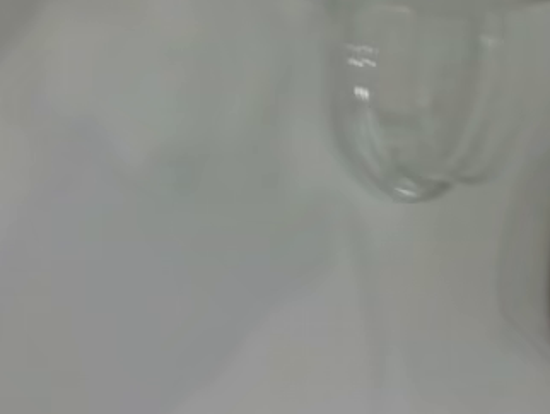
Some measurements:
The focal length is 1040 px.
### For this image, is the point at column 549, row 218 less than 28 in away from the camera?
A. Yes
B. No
A.

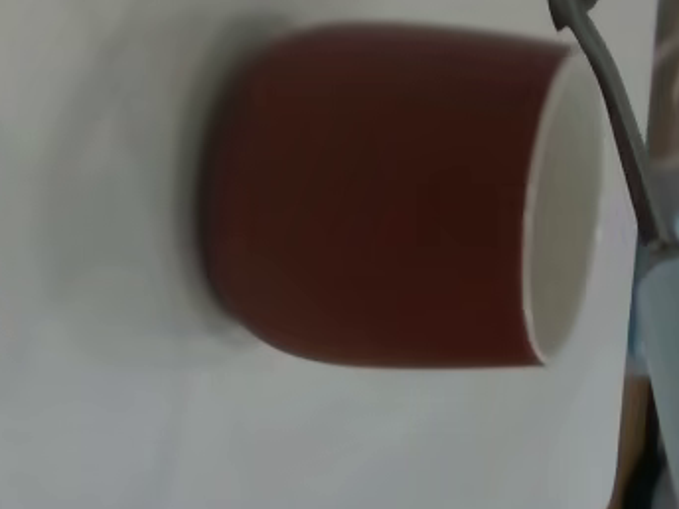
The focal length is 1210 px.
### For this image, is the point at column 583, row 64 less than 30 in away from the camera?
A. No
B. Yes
B.

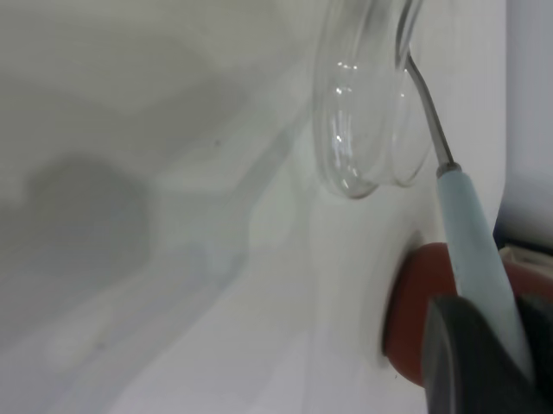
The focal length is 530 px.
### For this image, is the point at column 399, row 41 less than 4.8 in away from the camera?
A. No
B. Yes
A.

